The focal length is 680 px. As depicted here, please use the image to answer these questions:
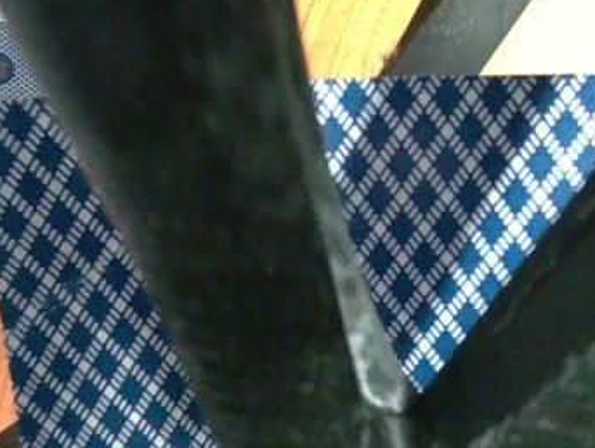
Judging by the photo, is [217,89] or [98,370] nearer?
[217,89]

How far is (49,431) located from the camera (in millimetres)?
70

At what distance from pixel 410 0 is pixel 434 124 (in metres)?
0.168

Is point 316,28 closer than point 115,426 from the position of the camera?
No

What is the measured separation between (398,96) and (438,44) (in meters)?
0.037

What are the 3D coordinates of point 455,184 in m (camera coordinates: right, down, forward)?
(0.015, -0.004, 0.063)

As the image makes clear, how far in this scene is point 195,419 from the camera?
70 mm

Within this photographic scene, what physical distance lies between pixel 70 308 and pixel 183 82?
0.042 metres

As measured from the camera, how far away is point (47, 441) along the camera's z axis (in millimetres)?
70

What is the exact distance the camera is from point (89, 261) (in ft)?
0.212

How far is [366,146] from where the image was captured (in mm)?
63

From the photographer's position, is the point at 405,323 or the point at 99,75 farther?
the point at 405,323

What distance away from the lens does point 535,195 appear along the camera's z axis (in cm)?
6.3

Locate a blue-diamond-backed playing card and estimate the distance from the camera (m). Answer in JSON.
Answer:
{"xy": [120, 341], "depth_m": 0.067}

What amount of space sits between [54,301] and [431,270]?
3.6cm

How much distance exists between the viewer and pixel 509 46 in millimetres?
217

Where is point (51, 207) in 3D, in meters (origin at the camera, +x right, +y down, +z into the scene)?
(-0.023, -0.002, 0.063)

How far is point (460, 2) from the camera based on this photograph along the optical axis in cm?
9.2
